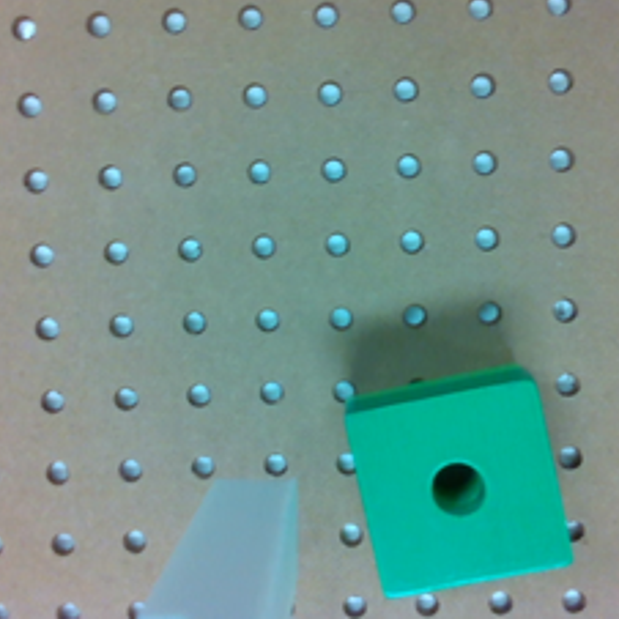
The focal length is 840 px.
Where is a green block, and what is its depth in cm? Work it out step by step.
Location: (453, 458)
Opposite edges: (437, 382), (476, 578)
Size in the image = sqrt((476 - 437)^2 + (578 - 382)^2) = 200 px
Real size ≈ 6.0 cm
Distance from the camera = focal length * real size / size in the image = 840 * 6.0 / 200 = 25.2 cm
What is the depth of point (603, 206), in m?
0.274
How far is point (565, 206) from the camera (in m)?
0.275
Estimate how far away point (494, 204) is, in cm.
27.5
